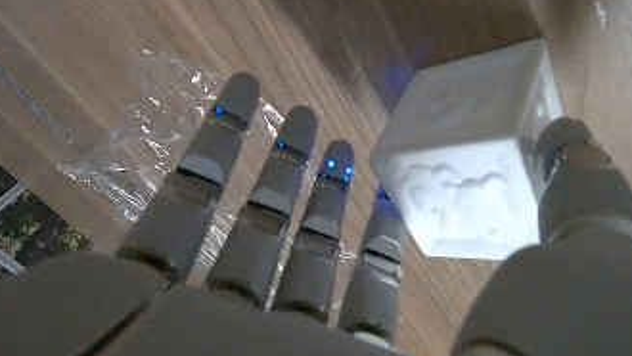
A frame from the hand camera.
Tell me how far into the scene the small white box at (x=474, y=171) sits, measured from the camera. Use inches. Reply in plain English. Along the camera's viewing axis, the small white box at (x=474, y=171) is 5.2 in out.
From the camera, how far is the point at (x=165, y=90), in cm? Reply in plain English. The point at (x=165, y=90) sits 29.3 cm from the camera.
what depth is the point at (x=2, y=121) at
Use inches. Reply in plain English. Relative to the camera, the point at (x=2, y=121) sits at a depth of 19.2 in.
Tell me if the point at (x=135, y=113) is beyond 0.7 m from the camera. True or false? false
